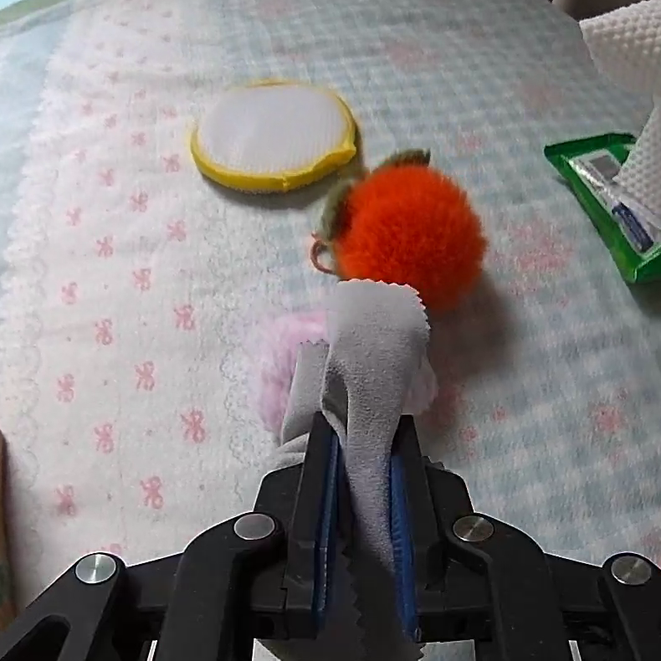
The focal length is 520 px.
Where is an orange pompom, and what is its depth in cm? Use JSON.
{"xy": [407, 222], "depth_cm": 21.7}
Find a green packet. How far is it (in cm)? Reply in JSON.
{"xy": [588, 162], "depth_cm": 28.9}
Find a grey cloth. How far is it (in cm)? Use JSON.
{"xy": [356, 377], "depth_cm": 10.9}
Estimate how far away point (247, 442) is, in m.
0.224
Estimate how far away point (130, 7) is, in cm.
45.3
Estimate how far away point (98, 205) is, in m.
0.301
